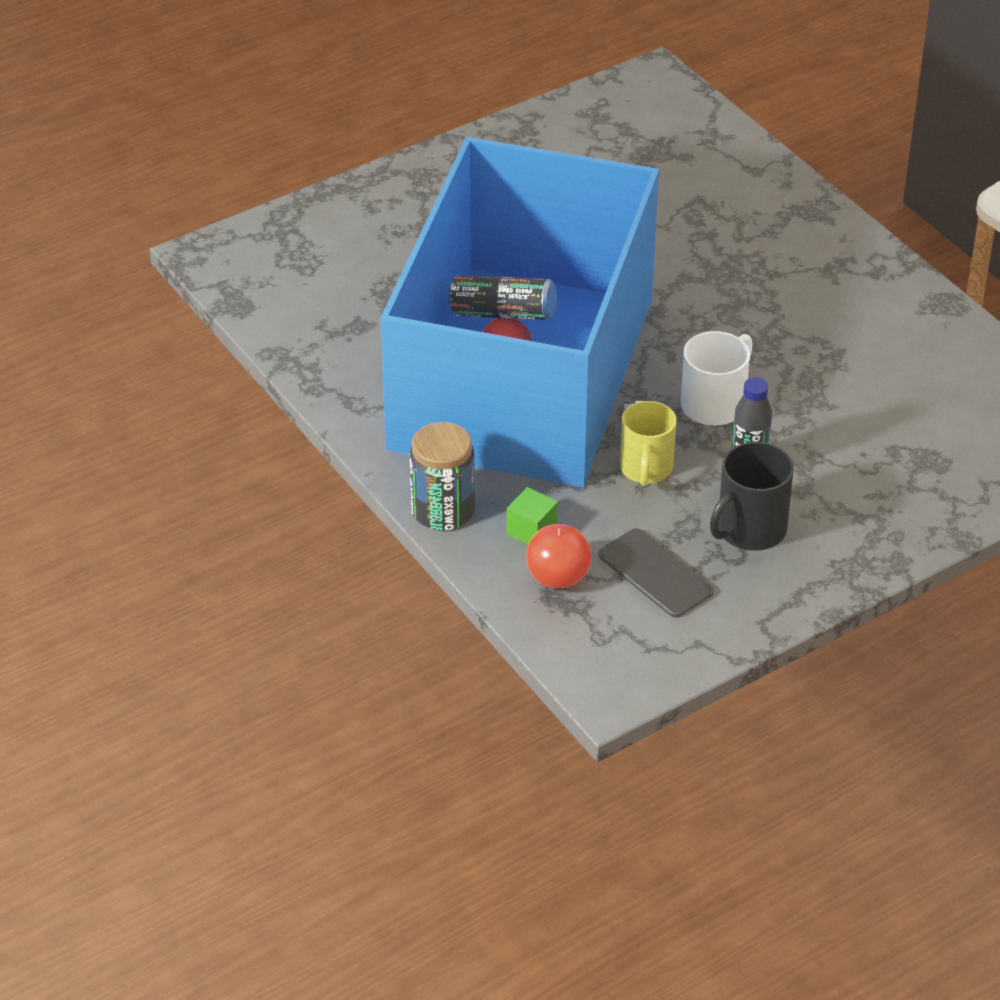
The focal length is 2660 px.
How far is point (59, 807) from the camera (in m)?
3.909
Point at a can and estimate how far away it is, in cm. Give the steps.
Pixel: (502, 297)
Edge pixels: (448, 295), (556, 299)
Apparent size = √((556 − 448)² + (299 − 295)²) = 108 px
Real size ≈ 14.1 cm
Distance from the camera = focal length × real size / apparent size = 2660 × 14.1 / 108 = 347.3 cm
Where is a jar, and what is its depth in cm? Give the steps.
Pixel: (442, 476)
Edge pixels: (442, 422), (442, 529)
Apparent size = 529 − 422 = 107 px
Real size ≈ 13.3 cm
Distance from the camera = focal length × real size / apparent size = 2660 × 13.3 / 107 = 330.6 cm
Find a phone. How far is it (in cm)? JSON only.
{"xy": [656, 572], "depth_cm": 322.7}
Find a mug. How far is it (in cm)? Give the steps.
Pixel: (714, 376)
Edge pixels: (708, 424), (720, 332)
Apparent size = √((720 − 708)² + (424 − 332)²) = 93 px
Real size ≈ 12.1 cm
Distance from the camera = focal length × real size / apparent size = 2660 × 12.1 / 93 = 346.1 cm
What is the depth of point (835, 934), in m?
3.747
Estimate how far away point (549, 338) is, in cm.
354.4
